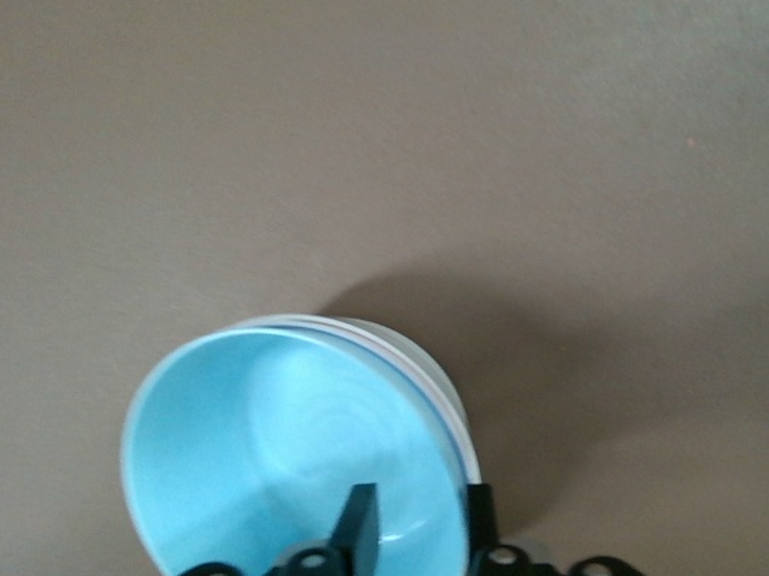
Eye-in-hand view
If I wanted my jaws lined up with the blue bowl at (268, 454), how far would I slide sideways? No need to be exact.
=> left by 6 centimeters
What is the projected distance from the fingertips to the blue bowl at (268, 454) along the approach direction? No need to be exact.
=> 4 centimeters
